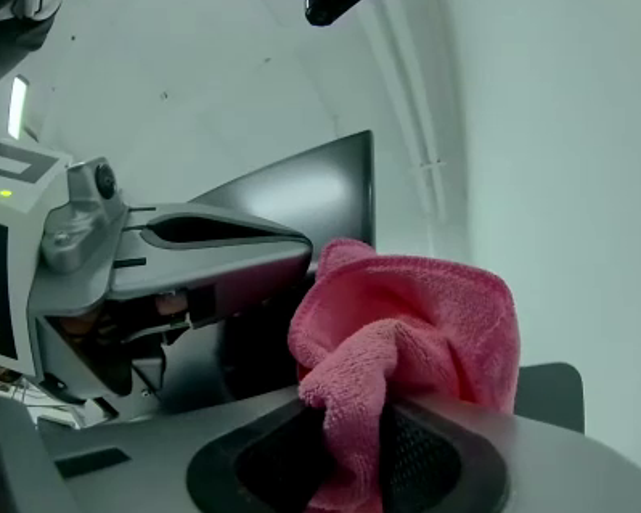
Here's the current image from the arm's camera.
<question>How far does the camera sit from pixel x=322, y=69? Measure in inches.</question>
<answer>Around 74.7 in.</answer>
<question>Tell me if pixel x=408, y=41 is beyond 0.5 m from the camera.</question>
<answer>yes</answer>
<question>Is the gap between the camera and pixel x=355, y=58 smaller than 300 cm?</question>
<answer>yes</answer>
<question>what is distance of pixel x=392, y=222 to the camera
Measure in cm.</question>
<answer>I'd say 339.9 cm.</answer>
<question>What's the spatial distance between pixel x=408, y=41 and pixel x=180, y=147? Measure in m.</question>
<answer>Approximately 2.810 m.</answer>
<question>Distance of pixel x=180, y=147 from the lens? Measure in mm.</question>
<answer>It's about 2793 mm away.</answer>
